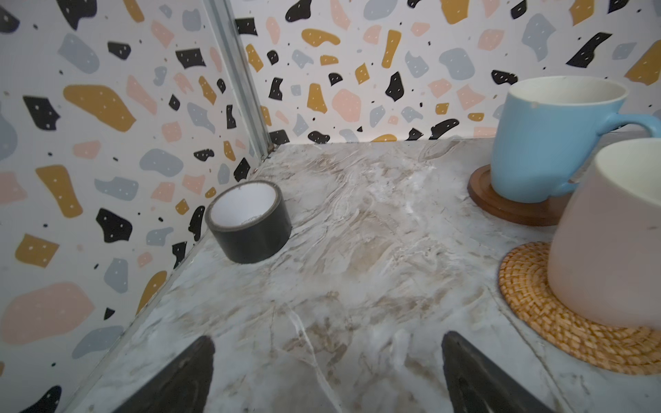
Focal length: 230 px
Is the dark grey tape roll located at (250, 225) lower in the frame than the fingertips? No.
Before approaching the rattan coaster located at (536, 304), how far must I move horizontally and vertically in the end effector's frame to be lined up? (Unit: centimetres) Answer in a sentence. The alignment correction needed for the rattan coaster located at (536, 304) in the gripper frame is 17.3 cm to the right and 5.5 cm down.
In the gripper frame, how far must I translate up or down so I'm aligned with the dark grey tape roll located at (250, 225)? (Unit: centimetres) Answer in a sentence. In gripper coordinates, the vertical correction needed to align with the dark grey tape roll located at (250, 225) is 2.9 cm down.
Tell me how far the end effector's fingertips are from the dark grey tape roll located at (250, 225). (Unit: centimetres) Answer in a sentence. The gap from the gripper tips to the dark grey tape roll located at (250, 225) is around 17.4 cm.
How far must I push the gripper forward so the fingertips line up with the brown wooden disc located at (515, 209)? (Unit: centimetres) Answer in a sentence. To be level with the brown wooden disc located at (515, 209), the gripper must still advance 17.0 cm.
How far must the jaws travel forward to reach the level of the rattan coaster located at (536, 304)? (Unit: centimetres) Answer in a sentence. In the pointing direction, the distance still to close between the jaws and the rattan coaster located at (536, 304) is 7.5 cm.
